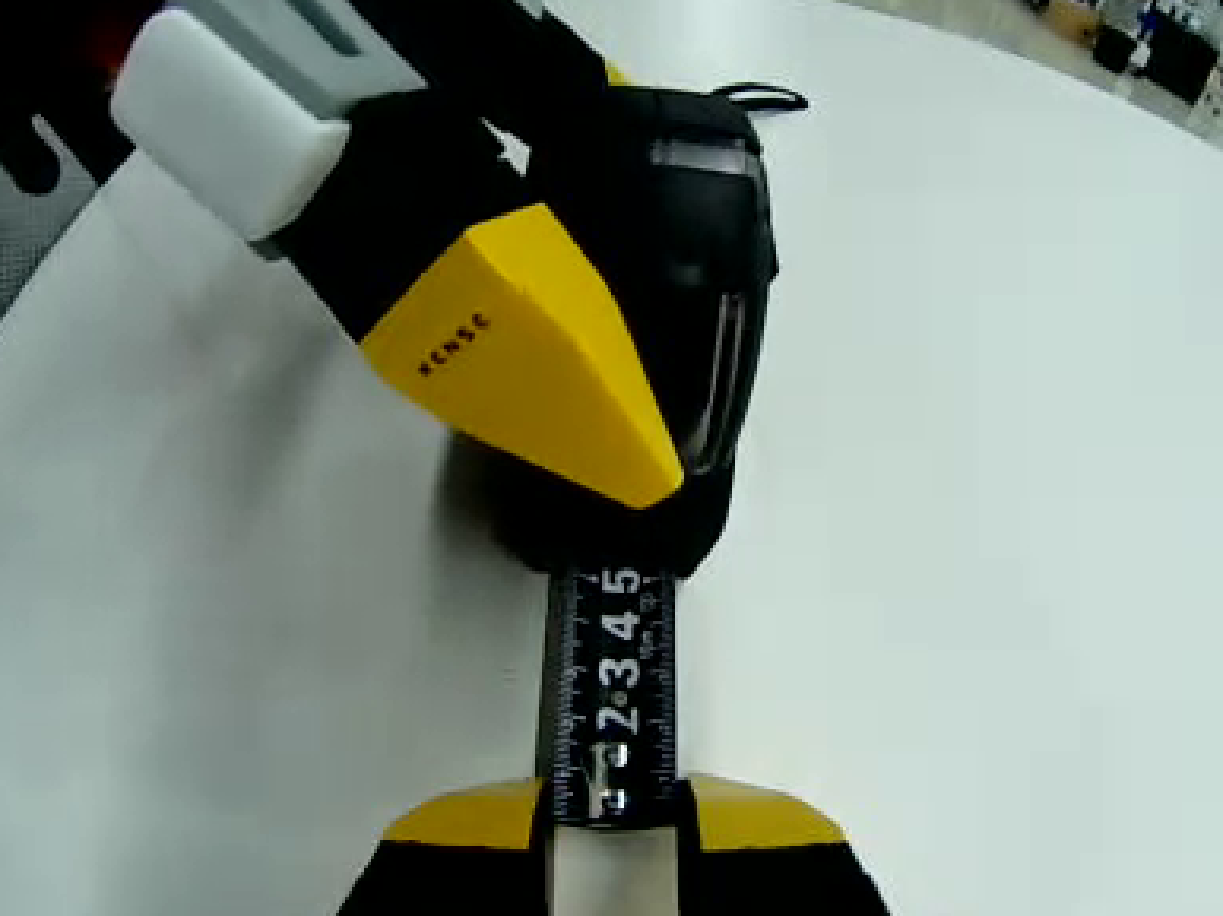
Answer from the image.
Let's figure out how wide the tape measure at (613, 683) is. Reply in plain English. The tape measure at (613, 683) is roughly 2.5cm across.
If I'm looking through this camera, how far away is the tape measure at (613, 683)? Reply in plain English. From the look of it, the tape measure at (613, 683) is 12.7cm from the camera.
